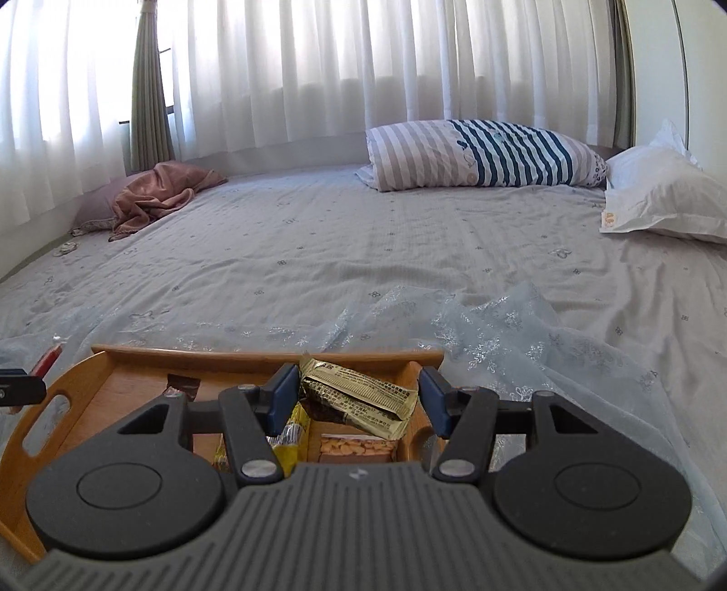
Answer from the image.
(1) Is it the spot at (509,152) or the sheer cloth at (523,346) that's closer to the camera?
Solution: the sheer cloth at (523,346)
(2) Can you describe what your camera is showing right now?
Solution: My black gripper is holding a shiny gold packet above a wooden tray of small packaged items, on a surface covered with pale fabric, with pillows and curtained windows behind.
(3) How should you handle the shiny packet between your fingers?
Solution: Grip it gently, without crushing it.
